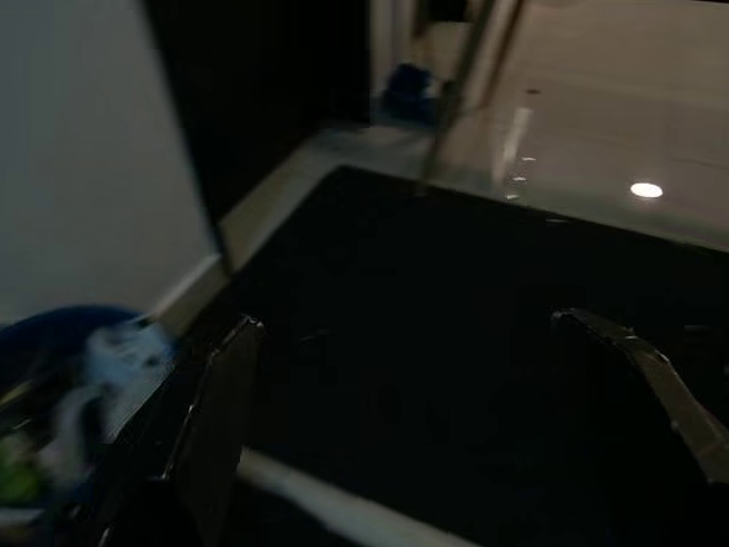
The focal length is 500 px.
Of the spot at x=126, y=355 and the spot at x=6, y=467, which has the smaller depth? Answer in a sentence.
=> The spot at x=6, y=467 is the nearer one.
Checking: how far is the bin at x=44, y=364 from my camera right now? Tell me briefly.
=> 705 mm from the camera.
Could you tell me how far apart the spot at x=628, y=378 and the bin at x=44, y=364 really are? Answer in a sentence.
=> It comes to 797 mm.
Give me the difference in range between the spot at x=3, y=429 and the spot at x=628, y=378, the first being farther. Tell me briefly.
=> Just about 551 mm.
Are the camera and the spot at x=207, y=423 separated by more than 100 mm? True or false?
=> False
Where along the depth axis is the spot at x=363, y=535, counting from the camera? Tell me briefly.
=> Estimated at 788 mm.
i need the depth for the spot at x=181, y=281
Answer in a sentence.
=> The camera is 1060 mm from the spot at x=181, y=281.
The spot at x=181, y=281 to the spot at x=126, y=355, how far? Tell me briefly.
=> Close to 355 mm.
